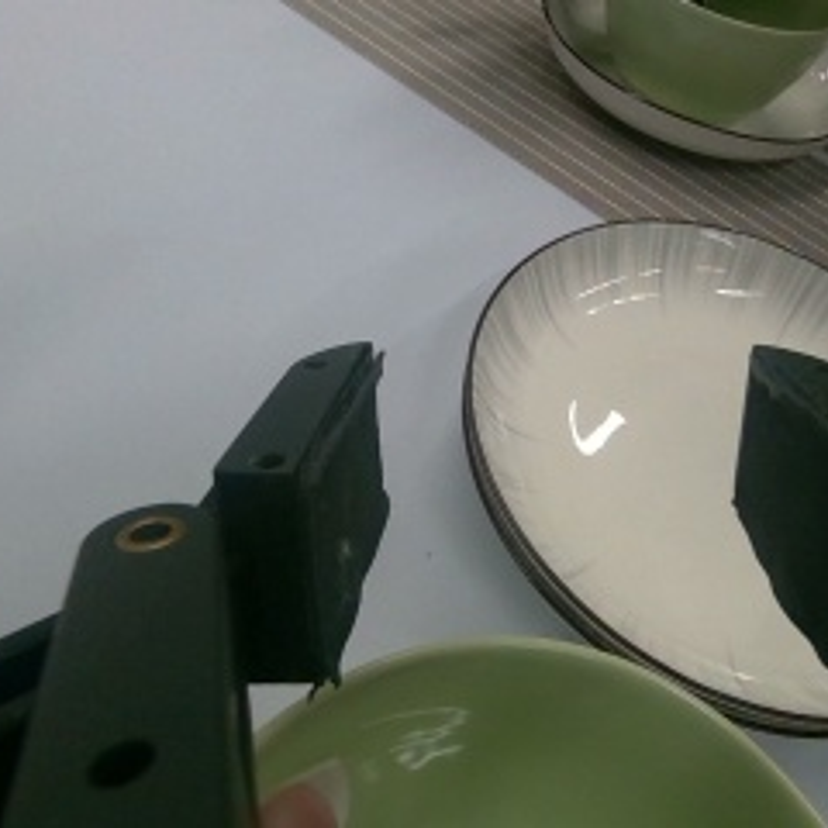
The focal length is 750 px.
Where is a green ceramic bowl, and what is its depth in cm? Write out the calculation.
Pixel: (708, 56)
Edges: (615, 63), (809, 63)
Size in the image = 809 - 615 = 194 px
Physical size ≈ 9.2 cm
Distance = focal length × physical size / size in the image = 750 × 9.2 / 194 = 35.6 cm
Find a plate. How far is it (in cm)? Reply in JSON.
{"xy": [629, 319], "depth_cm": 27.9}
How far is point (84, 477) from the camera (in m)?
0.22
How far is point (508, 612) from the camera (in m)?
0.22
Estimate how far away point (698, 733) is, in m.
0.13
